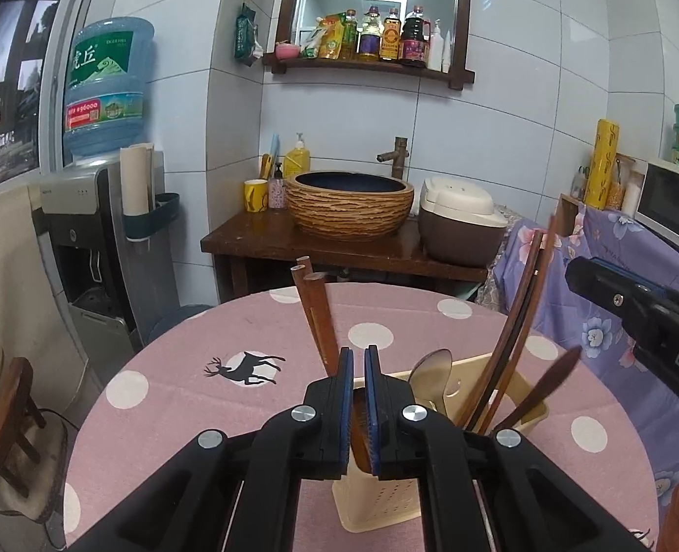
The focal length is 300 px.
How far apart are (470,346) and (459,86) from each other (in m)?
0.919

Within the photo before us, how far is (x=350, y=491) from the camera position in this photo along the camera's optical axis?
0.153 meters

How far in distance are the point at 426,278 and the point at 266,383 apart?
1.809 ft

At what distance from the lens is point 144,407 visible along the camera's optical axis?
0.292 m

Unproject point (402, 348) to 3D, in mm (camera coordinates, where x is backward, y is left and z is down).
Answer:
(-439, -95, 109)

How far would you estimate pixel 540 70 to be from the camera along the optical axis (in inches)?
30.61

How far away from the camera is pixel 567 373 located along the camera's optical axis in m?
0.143

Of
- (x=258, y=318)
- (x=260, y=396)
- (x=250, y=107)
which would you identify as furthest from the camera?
(x=250, y=107)

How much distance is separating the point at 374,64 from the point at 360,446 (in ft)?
3.436

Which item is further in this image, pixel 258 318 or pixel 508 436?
pixel 258 318

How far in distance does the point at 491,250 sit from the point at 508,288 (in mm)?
109

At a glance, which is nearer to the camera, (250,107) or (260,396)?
(260,396)

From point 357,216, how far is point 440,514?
28.49 inches

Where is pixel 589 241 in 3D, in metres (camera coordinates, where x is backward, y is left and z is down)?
(-0.796, -0.886, -0.126)

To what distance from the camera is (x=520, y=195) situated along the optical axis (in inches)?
40.87

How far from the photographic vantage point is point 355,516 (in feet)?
0.575

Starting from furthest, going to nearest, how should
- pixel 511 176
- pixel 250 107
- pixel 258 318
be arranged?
pixel 511 176
pixel 250 107
pixel 258 318

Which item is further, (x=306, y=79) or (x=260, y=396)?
(x=306, y=79)

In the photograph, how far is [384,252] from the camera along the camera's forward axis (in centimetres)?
75.7

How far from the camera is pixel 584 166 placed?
91.8 centimetres

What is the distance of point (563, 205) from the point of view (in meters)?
0.984

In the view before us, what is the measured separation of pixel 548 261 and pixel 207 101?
2.732ft

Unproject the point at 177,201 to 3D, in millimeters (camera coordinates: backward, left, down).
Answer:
(-732, 451, -204)
